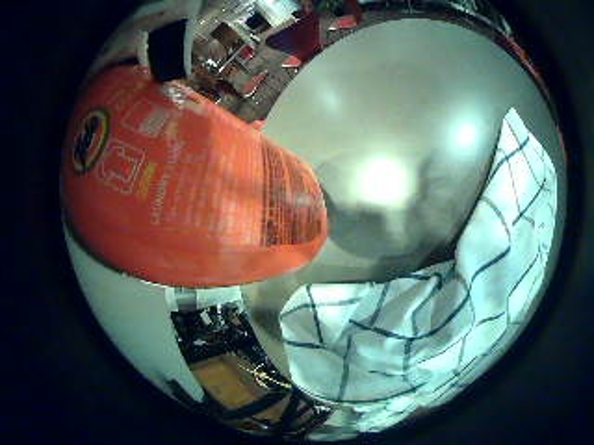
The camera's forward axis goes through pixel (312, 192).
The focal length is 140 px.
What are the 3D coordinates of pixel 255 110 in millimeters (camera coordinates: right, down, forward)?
(-927, -1155, 1821)

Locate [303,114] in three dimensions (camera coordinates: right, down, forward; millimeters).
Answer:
(-22, -121, 213)

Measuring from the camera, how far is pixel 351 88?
0.18 metres

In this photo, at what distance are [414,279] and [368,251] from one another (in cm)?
4.9

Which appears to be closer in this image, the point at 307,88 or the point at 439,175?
the point at 439,175

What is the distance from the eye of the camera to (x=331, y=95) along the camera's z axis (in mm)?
197

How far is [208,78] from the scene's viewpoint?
2656 mm

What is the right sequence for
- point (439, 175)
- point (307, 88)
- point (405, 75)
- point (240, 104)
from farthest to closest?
1. point (240, 104)
2. point (307, 88)
3. point (405, 75)
4. point (439, 175)

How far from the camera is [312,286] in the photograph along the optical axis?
4.36 inches

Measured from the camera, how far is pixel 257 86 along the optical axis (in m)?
1.22

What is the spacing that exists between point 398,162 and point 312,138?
115mm

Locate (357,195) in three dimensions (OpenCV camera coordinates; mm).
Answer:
(42, 9, 138)

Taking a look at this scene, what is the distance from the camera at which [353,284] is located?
0.342 feet

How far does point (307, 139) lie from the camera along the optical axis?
0.19m

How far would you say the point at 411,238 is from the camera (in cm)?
10.4

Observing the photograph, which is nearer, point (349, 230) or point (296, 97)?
point (349, 230)

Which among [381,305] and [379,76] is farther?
[379,76]

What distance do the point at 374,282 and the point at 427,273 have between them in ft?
0.15

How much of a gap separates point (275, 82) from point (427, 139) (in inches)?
95.78

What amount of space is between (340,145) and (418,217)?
0.12 meters

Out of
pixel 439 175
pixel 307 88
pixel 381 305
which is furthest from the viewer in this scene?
pixel 307 88

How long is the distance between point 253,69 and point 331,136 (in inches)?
133.34

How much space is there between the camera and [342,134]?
167 millimetres
